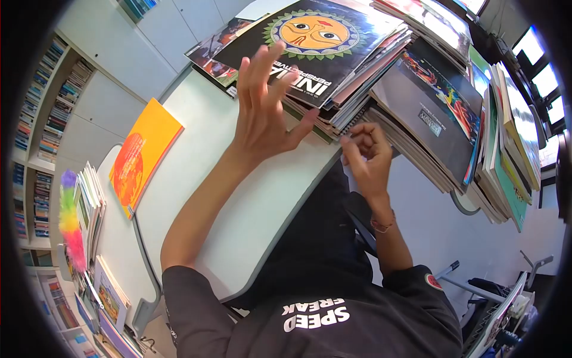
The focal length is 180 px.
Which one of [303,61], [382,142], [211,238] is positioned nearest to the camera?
[303,61]

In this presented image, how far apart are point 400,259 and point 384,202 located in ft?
0.506

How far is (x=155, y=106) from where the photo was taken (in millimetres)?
377

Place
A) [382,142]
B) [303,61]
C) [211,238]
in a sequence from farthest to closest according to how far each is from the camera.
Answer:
1. [211,238]
2. [382,142]
3. [303,61]

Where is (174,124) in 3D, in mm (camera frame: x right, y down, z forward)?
(-280, -128, 361)

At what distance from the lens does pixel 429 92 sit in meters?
0.245

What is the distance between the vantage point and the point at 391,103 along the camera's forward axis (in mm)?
244

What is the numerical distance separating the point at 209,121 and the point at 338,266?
0.532 metres

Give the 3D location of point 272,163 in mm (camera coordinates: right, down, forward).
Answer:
(-34, -26, 332)

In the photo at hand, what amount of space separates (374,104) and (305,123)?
0.127 m

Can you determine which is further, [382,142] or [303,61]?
[382,142]

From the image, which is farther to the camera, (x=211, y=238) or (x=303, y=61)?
(x=211, y=238)

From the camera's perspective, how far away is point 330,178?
50.9 centimetres

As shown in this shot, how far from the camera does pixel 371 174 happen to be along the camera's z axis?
0.846ft

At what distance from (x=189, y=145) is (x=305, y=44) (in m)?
0.308

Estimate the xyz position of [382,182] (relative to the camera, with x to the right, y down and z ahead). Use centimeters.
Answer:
(14.6, 0.9, 26.8)

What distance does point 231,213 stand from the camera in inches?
12.83

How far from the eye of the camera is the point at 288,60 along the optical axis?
21.6 centimetres

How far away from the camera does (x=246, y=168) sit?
0.903 feet

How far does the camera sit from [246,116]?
8.99 inches

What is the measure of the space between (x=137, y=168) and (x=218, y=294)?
0.373 meters

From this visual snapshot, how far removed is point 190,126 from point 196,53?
0.840 ft
